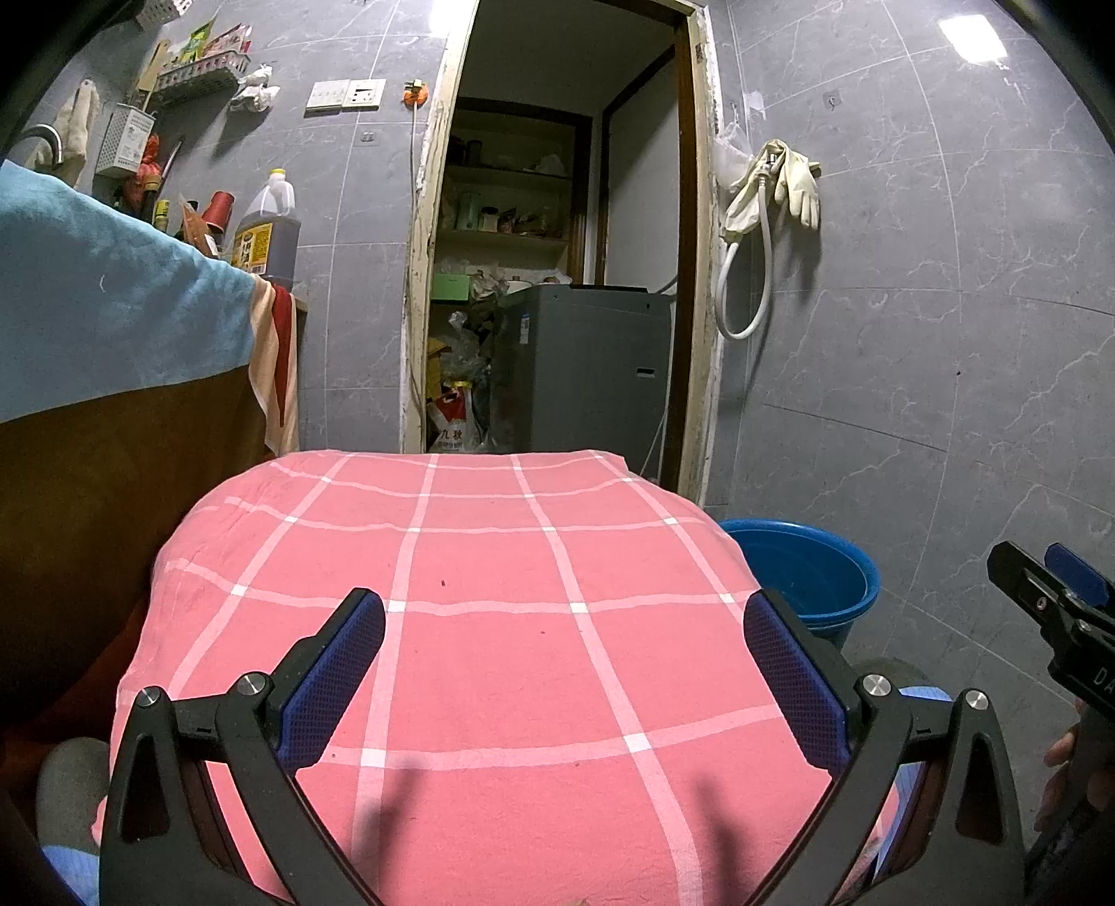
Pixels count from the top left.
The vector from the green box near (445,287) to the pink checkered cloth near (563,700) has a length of 196 cm.
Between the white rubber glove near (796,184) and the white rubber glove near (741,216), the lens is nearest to the white rubber glove near (796,184).
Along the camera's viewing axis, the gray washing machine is 130 cm out.
